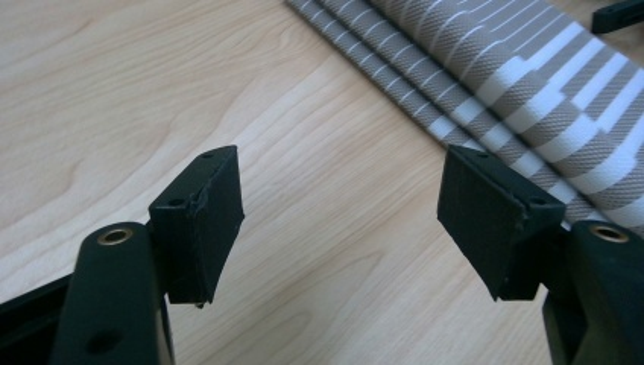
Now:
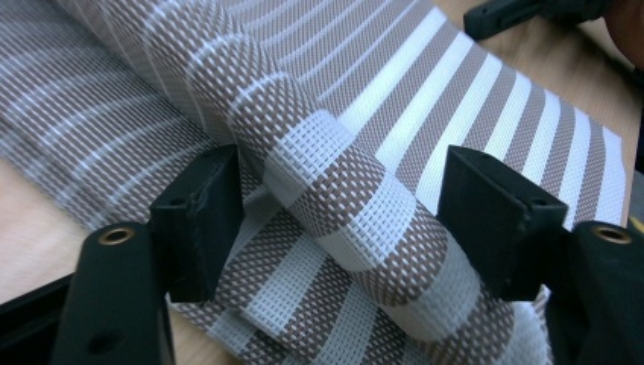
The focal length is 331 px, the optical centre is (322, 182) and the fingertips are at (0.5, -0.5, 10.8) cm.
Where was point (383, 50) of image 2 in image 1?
[538, 41]
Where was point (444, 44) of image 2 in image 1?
[580, 44]
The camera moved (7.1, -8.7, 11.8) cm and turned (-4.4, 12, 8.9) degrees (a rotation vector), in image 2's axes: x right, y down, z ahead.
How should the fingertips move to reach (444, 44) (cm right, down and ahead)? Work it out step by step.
Same point in image 1: (580, 44)
Lens distortion: too large to triangulate
Depth: about 20.4 cm
Right of the camera = (x - centre x) * depth / focal length = (444 - 322) * 20.4 / 331 = 7.5 cm
Down from the camera = (y - centre y) * depth / focal length = (44 - 182) * 20.4 / 331 = -8.5 cm
From the fingertips = (right, down, depth) - fingertips = (7.5, -8.5, 20.4) - (0.5, -0.5, 10.8) = (7.0, -8.0, 9.6) cm
Is that point where the fingertips would close? no
